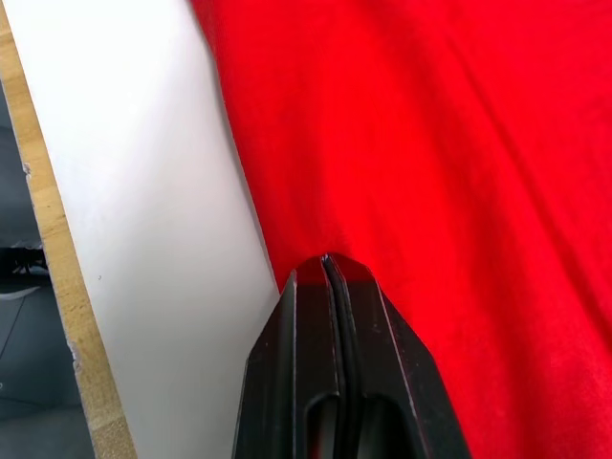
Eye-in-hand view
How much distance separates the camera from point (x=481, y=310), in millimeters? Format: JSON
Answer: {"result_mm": 94}
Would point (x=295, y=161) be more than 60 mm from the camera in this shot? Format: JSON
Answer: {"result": true}
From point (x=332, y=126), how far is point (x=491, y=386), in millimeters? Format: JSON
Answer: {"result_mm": 79}
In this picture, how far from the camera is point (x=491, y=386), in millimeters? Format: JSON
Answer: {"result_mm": 87}
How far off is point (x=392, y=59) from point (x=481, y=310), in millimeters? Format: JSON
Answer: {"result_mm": 80}
